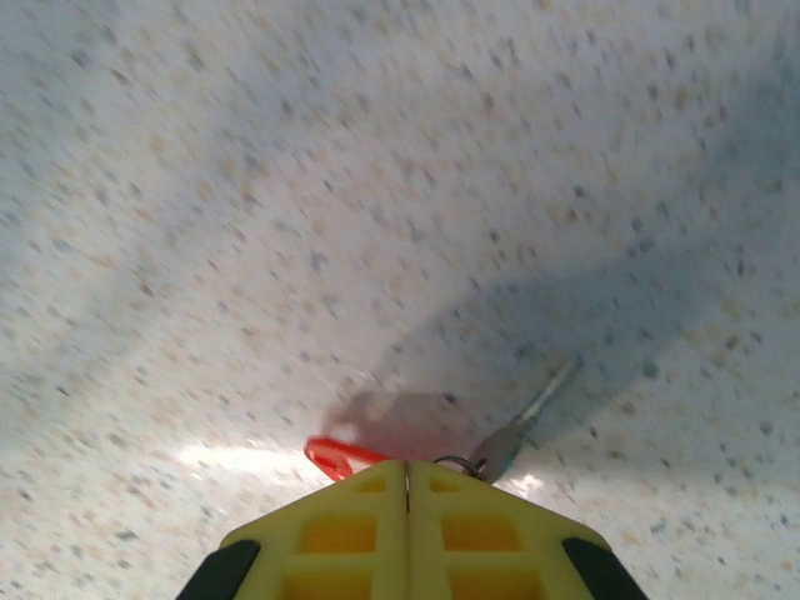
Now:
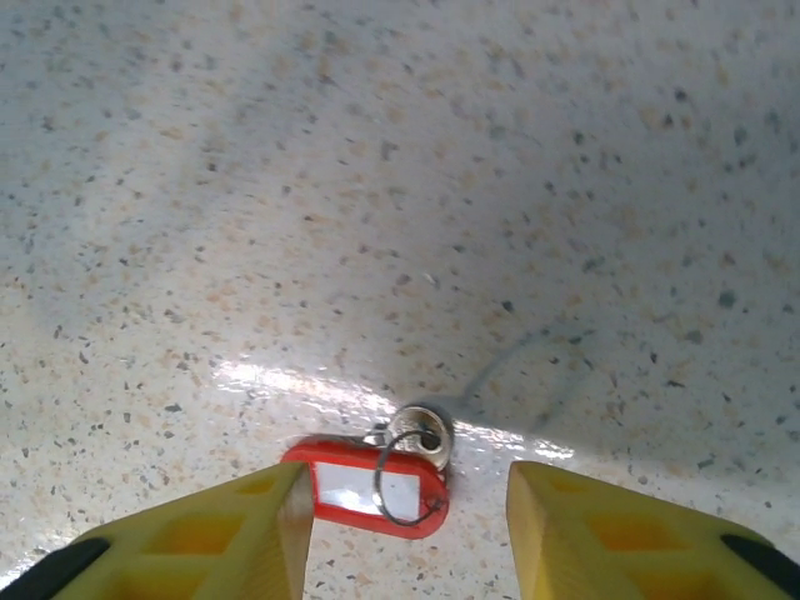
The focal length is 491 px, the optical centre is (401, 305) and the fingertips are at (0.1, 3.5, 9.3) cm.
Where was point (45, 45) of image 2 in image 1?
out of view
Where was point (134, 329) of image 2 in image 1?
[78, 457]
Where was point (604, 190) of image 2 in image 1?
[524, 282]
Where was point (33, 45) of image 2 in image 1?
out of view
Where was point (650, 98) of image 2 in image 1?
[553, 196]
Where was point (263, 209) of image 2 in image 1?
[201, 326]
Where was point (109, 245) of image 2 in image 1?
[45, 375]
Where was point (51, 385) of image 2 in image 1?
out of view
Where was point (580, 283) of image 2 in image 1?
[515, 370]
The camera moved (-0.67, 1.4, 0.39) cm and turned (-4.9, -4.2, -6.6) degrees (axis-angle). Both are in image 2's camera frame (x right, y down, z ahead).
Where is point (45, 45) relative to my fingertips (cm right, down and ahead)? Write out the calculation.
In image 1: out of view, so can't triangulate
Depth by eye: about 13.4 cm
Right of the camera = (x - centre x) * depth / focal length = (45 - 401) * 13.4 / 491 = -9.7 cm
Down from the camera = (y - centre y) * depth / focal length = (45 - 305) * 13.4 / 491 = -7.1 cm
Offset = (right, down, depth) - fingertips = (-9.7, -7.1, 13.4) - (0.1, 3.5, 9.3) = (-9.8, -10.6, 4.1) cm
Between the fingers? no
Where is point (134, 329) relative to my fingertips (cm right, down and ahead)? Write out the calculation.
In image 1: (78, 457)
Lens distortion: small
With the camera's turn undone = (78, 457) rotated by (4.9, 4.2, 6.6) degrees = (121, 373)
Parallax in y = 373 - 329 = 44 px
Pixels from centre = 373 - 305 = 68 px
Depth = (focal length * move down - pixels from centre * move ahead) / parallax = (491 * 1.4 - 68 * 0.39) / 44 = (687.4 - 26.52) / 44 = 660.88 / 44 = 15.0 cm
Right of the camera: about -8.3 cm
Down from the camera: about 0.8 cm
Offset = (right, down, depth) - fingertips = (-8.3, 0.8, 15.0) - (0.1, 3.5, 9.3) = (-8.4, -2.7, 5.7) cm
Between the fingers? no
